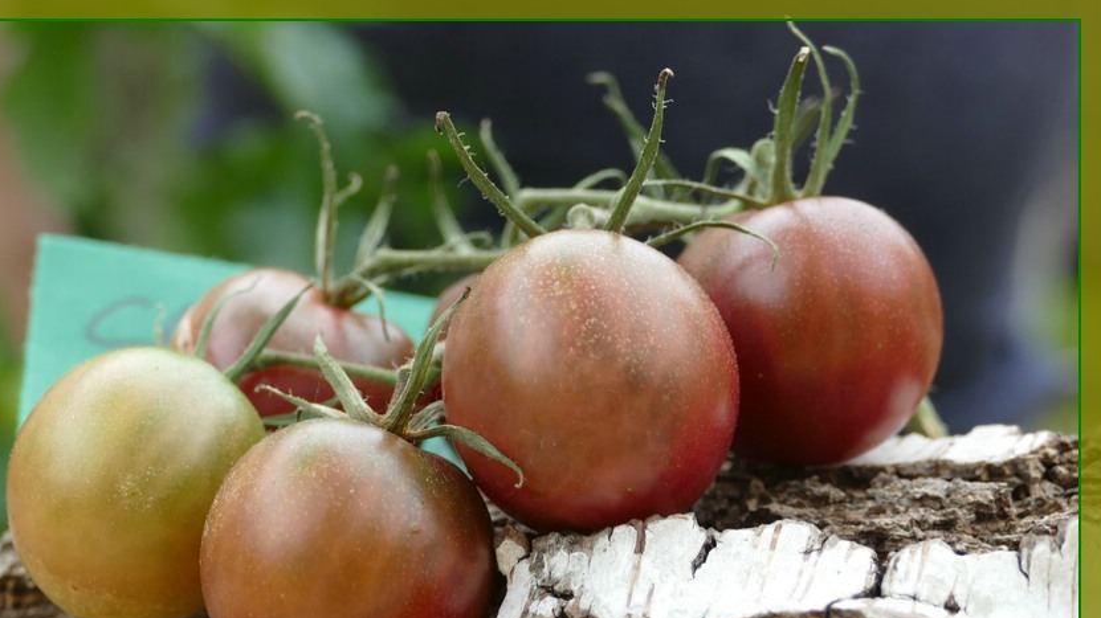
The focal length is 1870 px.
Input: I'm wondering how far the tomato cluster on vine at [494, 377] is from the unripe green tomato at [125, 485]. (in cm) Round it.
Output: 5 centimeters.
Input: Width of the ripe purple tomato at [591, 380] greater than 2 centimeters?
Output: Yes.
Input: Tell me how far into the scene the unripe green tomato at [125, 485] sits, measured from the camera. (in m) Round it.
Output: 0.23 meters.
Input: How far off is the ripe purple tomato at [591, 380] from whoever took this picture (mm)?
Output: 213 millimeters.
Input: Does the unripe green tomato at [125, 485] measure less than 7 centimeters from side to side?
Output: Yes.
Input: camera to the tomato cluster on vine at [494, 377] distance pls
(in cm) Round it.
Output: 22 centimeters.
